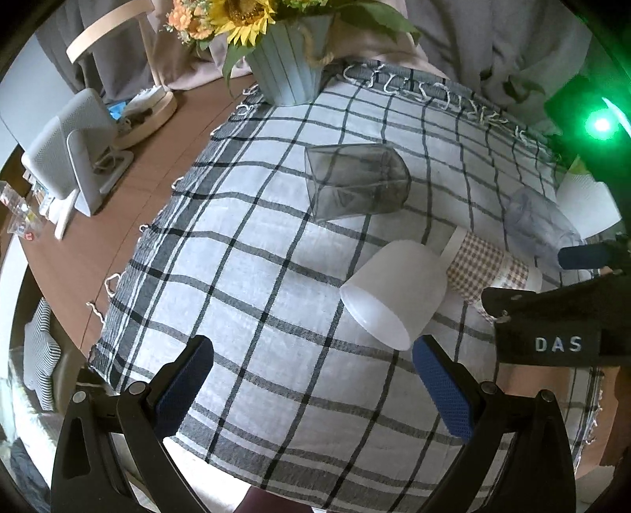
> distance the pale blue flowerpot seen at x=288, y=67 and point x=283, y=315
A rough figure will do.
~326 mm.
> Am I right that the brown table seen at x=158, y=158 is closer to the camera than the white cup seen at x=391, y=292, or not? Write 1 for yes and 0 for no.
0
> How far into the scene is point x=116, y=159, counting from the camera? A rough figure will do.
~325 mm.
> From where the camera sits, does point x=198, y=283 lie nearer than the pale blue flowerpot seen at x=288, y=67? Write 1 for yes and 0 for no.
1
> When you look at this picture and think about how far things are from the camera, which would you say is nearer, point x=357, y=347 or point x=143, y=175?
Point x=357, y=347.
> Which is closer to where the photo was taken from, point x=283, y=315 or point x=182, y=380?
Point x=182, y=380.
